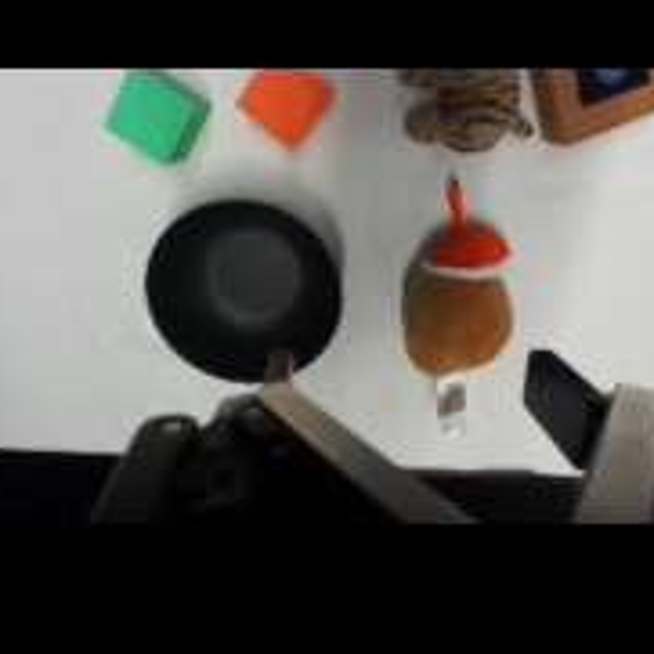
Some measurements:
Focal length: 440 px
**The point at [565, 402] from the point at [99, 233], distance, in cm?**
around 43.5 cm

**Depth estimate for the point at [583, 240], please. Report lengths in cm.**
around 41.3 cm

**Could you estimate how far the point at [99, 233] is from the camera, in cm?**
around 42.6 cm

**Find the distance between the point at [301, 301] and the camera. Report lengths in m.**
around 0.444 m

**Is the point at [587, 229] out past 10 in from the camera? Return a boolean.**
true

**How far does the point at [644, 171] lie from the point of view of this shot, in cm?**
around 38.4 cm

